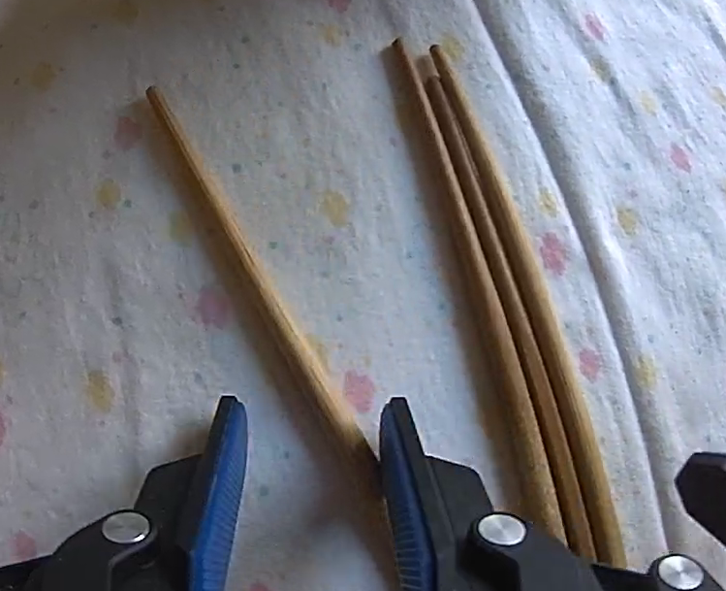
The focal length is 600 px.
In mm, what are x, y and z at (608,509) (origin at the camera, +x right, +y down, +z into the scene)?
(63, 54, 136)

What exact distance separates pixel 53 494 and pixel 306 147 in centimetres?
10.3

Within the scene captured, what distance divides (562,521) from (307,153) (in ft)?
0.366

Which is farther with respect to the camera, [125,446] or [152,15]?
[152,15]

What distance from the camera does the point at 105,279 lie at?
12.9 centimetres

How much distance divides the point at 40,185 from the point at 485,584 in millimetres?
130

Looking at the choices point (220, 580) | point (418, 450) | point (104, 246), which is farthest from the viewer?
point (104, 246)

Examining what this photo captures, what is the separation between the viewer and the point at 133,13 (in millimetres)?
143

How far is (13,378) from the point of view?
0.121 m

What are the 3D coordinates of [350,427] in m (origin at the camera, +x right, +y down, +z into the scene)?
(-0.003, 0.030, 0.133)

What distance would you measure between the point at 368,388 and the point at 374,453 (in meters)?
0.015

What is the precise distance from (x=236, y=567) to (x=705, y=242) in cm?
15.7

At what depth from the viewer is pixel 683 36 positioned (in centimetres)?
17.7

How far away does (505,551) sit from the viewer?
0.077m

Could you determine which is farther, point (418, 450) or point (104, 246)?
point (104, 246)

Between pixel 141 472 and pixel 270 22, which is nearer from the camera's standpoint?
pixel 141 472

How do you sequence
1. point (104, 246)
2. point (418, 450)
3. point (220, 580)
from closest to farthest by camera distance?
point (220, 580) < point (418, 450) < point (104, 246)

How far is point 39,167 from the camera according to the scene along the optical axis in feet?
0.431

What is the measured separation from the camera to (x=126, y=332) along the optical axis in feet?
0.421

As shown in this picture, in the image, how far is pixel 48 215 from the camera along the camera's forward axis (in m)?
0.130

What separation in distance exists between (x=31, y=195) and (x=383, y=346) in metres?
0.094

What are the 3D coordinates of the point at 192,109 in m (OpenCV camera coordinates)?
(-0.042, -0.047, 0.141)

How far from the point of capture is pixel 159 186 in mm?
136
